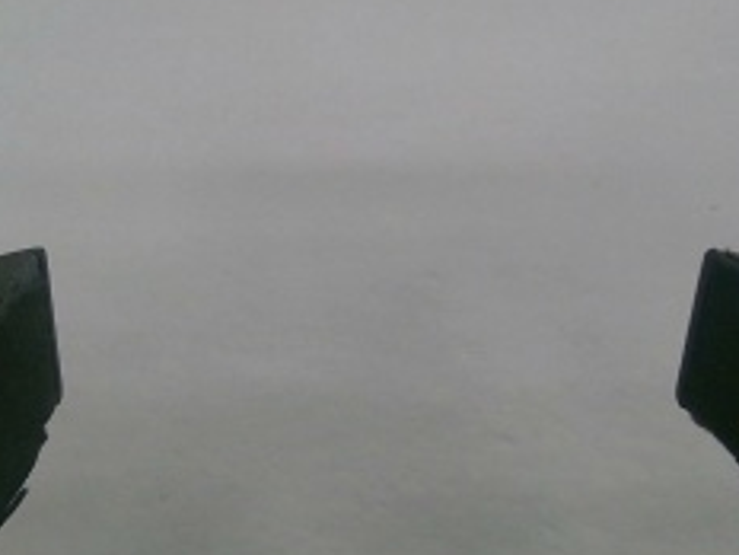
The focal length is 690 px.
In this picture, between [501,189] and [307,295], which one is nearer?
[307,295]

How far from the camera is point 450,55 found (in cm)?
19.6

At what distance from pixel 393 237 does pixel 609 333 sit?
0.166ft

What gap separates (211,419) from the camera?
13.3cm

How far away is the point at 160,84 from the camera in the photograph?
0.593 feet

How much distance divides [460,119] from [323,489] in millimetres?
102

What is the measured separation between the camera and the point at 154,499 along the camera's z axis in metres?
0.12

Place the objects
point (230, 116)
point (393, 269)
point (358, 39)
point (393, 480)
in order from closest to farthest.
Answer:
point (393, 480), point (393, 269), point (230, 116), point (358, 39)

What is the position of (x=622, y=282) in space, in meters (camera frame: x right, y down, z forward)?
(0.056, 0.001, 0.160)

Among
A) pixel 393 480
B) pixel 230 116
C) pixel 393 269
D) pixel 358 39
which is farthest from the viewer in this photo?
pixel 358 39

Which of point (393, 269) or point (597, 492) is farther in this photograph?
point (393, 269)

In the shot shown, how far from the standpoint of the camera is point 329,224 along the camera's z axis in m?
0.16

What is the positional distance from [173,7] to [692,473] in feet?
0.58

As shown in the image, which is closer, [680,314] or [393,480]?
[393,480]

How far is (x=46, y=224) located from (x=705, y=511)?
0.15 m

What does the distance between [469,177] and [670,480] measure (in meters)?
0.08

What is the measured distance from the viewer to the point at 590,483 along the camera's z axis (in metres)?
0.13

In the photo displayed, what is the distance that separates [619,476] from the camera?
13.6 centimetres

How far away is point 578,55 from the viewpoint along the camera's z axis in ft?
0.66

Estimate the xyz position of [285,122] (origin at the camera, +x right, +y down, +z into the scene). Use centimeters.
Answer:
(-2.2, -4.0, 17.7)

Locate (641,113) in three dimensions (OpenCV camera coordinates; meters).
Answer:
(0.071, -0.044, 0.191)

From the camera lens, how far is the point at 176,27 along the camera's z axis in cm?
19.4

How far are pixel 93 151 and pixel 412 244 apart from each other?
82 mm
